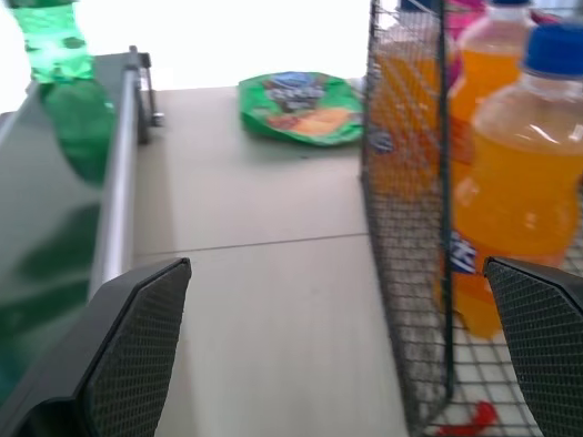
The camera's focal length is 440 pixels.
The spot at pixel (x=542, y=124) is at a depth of 189 millimetres.
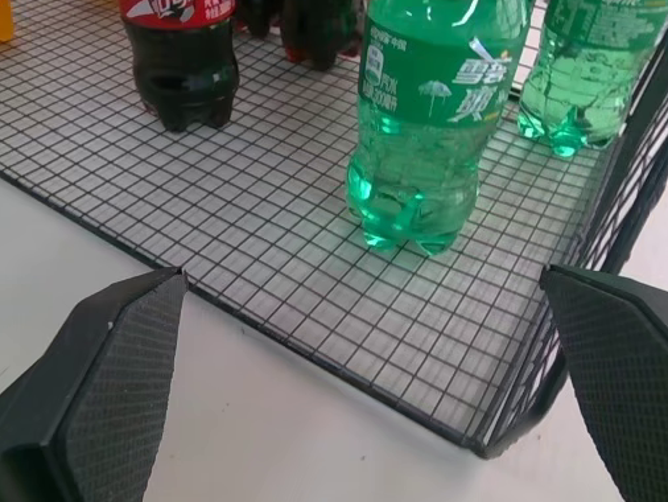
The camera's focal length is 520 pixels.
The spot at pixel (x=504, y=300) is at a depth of 250 millimetres.
